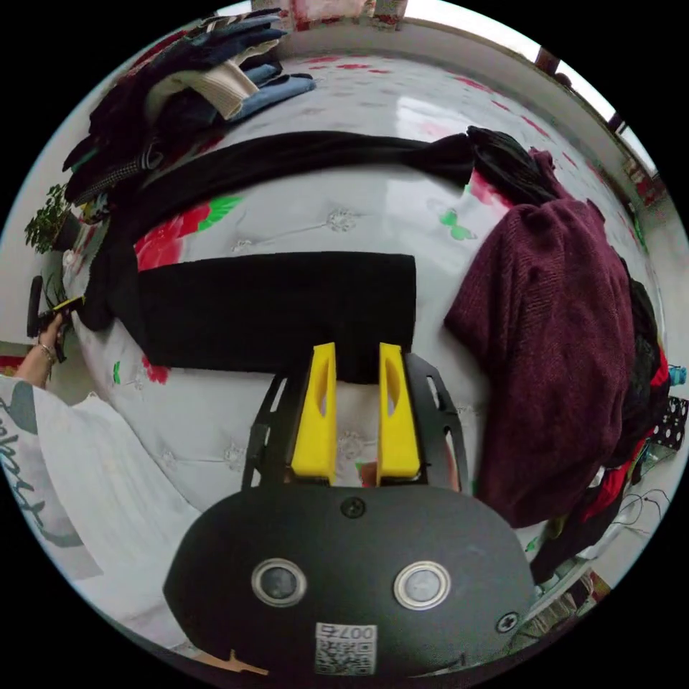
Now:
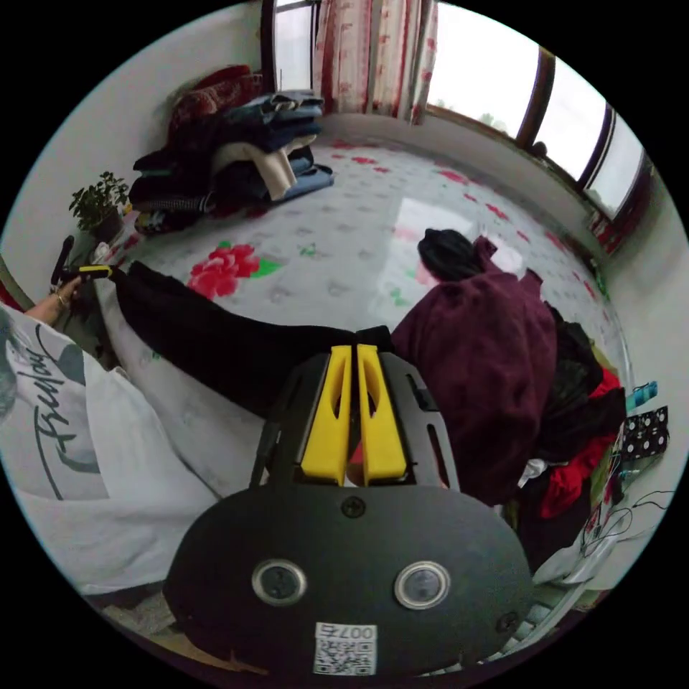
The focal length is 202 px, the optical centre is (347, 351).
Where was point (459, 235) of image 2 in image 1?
[514, 140]
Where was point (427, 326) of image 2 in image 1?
[518, 284]
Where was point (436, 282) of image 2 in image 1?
[504, 203]
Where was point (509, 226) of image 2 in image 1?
[552, 145]
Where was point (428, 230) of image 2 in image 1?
[472, 129]
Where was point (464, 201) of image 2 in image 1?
[495, 108]
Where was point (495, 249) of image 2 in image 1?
[553, 167]
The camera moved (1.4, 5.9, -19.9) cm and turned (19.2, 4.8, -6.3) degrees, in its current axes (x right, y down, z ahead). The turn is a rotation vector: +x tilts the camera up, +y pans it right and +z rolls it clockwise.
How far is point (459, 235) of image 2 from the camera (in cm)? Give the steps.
Same point in image 1: (514, 140)
Lens distortion: too large to triangulate
Depth ≈ 56.0 cm
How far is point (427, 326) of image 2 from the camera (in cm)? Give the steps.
Same point in image 1: (518, 284)
Lens distortion: too large to triangulate
Depth ≈ 39.5 cm
